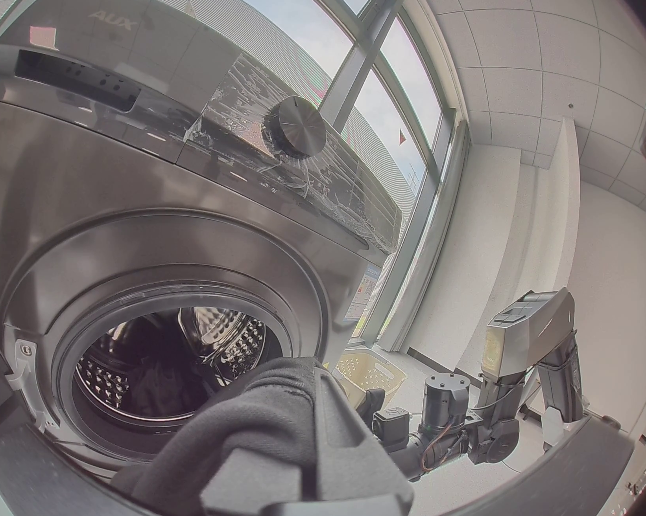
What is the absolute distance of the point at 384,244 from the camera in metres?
0.36

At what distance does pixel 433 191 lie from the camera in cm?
203.7

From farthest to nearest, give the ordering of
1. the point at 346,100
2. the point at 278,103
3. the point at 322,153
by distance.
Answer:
the point at 346,100 > the point at 322,153 > the point at 278,103

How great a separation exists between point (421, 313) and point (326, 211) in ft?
7.49

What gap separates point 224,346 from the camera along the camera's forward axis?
0.54 meters

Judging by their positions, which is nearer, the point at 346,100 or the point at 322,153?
the point at 322,153

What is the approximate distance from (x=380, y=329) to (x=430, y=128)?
2.12 metres

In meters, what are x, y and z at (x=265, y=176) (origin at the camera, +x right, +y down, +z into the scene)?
(-0.051, -0.074, 0.172)

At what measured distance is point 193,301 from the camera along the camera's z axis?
166 millimetres

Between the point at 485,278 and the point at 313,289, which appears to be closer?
the point at 313,289

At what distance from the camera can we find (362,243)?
314mm

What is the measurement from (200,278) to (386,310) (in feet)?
6.63

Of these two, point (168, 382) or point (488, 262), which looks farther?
point (488, 262)

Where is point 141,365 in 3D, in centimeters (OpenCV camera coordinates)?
(-35.9, 21.7, 28.2)

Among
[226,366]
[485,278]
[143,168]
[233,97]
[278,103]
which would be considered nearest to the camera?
[143,168]

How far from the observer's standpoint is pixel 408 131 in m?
1.51

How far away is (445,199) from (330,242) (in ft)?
7.51

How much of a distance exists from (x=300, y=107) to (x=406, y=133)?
1762 mm

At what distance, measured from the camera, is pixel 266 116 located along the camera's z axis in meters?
0.15

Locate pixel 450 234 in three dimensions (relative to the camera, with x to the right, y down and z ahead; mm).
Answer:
(1436, -273, 2116)

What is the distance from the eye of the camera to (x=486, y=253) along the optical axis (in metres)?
1.91

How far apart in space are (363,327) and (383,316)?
242 mm

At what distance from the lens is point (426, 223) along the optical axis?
6.760ft
